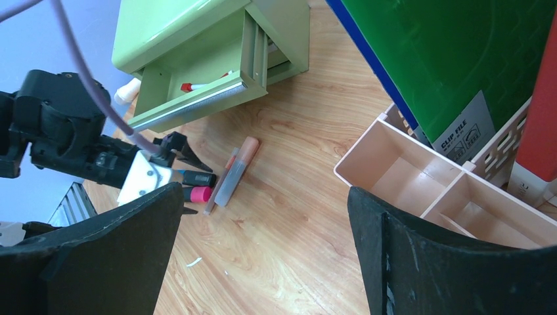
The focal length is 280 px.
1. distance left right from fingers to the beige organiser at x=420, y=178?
right by 6.2 in
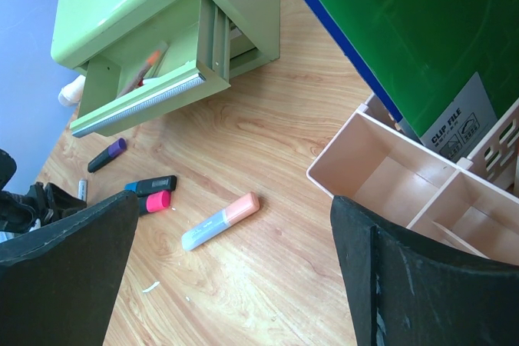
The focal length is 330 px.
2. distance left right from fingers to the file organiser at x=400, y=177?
right by 5.7 in
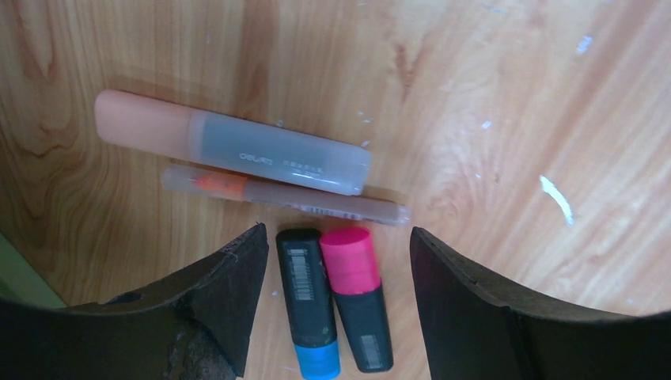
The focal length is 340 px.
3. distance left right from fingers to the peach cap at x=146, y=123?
left by 3.1 in
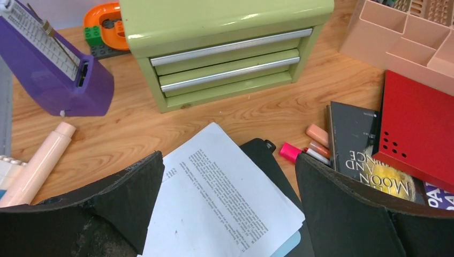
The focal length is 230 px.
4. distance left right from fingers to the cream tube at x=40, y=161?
left by 11.7 in
